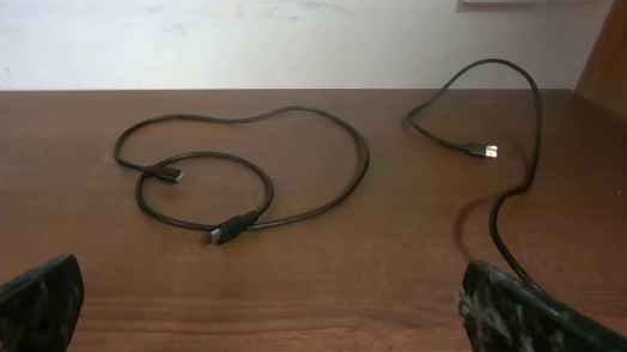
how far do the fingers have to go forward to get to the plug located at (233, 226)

Roughly 8.1 inches

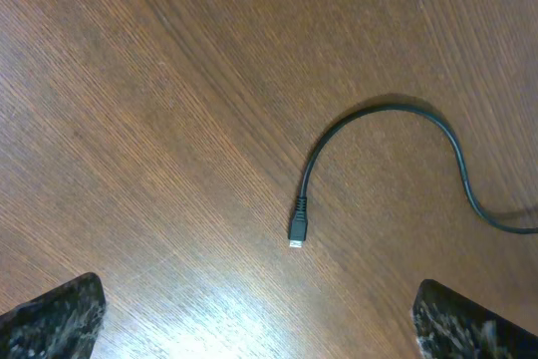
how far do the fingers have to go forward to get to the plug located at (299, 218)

Roughly 6.5 inches

